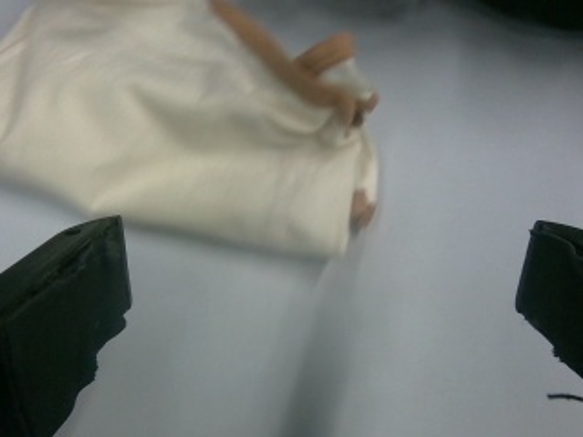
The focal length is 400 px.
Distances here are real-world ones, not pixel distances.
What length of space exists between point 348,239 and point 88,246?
0.135 meters

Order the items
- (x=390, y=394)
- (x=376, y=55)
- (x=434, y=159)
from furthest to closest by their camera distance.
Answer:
(x=376, y=55)
(x=434, y=159)
(x=390, y=394)

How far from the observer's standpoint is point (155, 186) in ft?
0.620

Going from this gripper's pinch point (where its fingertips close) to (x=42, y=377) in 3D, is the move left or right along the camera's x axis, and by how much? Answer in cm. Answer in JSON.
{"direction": "left", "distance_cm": 4.7}

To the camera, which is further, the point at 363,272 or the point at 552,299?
the point at 363,272

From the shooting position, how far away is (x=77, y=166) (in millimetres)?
187

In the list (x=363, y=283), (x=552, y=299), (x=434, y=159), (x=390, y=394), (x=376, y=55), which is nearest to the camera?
(x=552, y=299)

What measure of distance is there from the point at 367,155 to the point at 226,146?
0.234 feet

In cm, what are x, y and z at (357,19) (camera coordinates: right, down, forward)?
(4.4, -13.4, 26.5)

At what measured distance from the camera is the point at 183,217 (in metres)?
0.187

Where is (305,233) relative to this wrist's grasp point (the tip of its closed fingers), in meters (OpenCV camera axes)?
(-0.002, 0.000, 0.069)

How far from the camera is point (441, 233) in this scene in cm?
19.5

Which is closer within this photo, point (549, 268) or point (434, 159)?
point (549, 268)

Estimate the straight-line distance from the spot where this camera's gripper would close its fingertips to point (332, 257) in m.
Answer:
0.072

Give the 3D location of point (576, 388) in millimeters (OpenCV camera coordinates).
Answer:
(118, 71, 164)

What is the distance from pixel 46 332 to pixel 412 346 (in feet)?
0.478

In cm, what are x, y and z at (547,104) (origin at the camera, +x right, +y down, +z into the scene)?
(15.5, -6.9, 24.0)

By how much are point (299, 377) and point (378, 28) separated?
22.3cm

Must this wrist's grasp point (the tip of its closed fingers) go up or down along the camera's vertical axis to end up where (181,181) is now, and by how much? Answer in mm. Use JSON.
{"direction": "up", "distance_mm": 26}

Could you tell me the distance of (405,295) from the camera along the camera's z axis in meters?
0.180

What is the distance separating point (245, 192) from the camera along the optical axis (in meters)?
0.187

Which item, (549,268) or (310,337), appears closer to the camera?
(549,268)

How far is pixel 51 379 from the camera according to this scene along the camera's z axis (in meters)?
0.063

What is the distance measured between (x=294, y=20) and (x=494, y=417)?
247 millimetres

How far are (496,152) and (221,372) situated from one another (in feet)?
0.603

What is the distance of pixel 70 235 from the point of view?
0.078 metres

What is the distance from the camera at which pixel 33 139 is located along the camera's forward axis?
190mm
